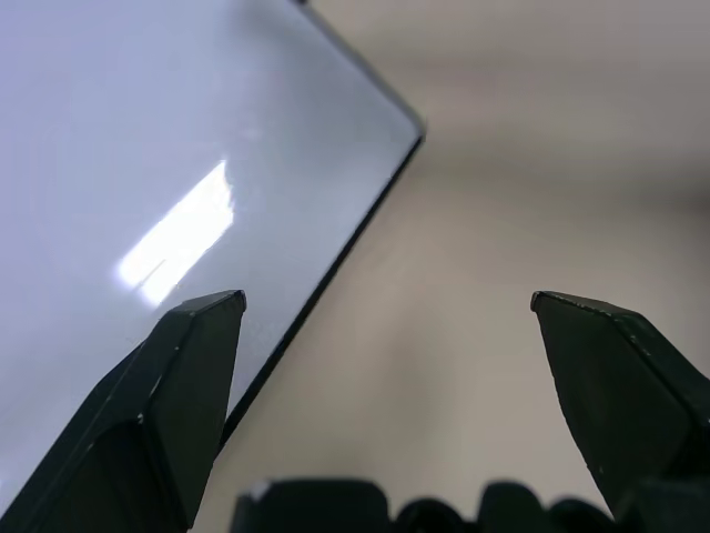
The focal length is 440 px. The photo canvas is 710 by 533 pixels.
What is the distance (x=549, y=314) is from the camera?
0.321ft

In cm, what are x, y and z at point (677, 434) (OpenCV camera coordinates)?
(4.5, 2.3, 6.1)

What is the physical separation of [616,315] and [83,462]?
8.4 cm

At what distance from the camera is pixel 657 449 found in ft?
0.211

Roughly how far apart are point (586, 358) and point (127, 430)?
0.078 meters

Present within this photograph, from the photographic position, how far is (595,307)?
0.081m

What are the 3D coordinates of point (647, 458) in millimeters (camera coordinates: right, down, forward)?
(45, 29, 66)

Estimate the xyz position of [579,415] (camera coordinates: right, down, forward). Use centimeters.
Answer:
(4.3, 2.8, 8.4)

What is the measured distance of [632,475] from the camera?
69 mm

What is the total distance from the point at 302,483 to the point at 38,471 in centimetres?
3.4

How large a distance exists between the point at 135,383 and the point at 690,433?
0.077 m

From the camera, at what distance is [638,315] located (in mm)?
75

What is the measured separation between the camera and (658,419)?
64 millimetres

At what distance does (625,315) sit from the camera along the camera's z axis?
2.95 inches

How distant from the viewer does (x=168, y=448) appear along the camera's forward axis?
0.063 m

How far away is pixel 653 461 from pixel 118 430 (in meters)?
0.077

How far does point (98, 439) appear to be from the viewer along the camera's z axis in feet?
0.185
